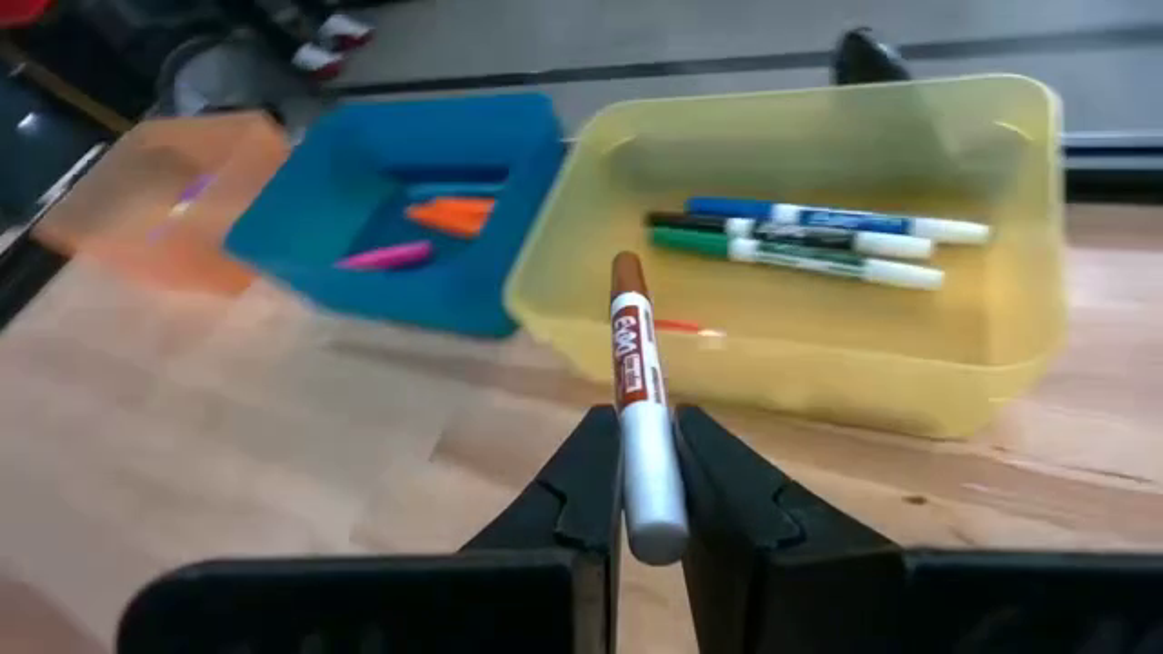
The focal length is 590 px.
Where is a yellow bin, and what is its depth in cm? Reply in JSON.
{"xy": [945, 393], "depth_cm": 18.2}
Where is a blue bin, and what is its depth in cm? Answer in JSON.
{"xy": [346, 273], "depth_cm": 29.5}
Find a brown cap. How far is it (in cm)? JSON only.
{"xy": [629, 275], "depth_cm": 16.4}
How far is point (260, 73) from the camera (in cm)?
187.7
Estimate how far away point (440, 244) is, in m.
0.38
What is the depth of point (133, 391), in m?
0.41
